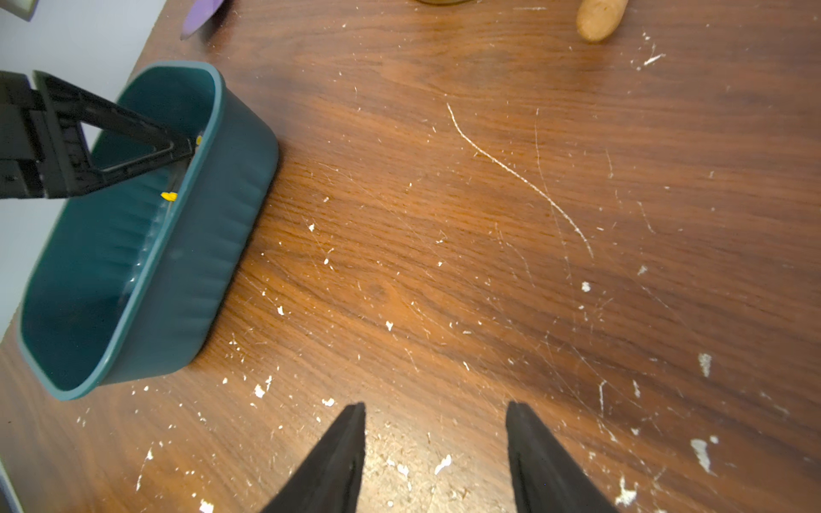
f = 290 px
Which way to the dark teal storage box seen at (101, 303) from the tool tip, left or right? Left.
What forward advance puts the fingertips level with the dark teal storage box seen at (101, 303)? That'd be 17.2 centimeters.
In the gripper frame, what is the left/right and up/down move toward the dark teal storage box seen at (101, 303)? Move 32.4 centimeters left and 7.7 centimeters down.
